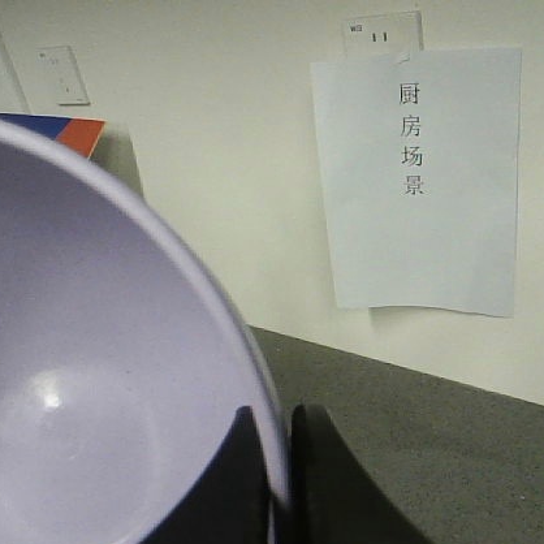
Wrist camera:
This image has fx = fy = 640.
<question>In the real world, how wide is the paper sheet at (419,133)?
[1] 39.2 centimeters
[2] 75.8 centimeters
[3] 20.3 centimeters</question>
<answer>3</answer>
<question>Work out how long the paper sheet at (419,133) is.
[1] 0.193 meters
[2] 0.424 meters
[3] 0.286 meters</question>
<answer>3</answer>
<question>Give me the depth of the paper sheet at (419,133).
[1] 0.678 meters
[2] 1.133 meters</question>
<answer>1</answer>
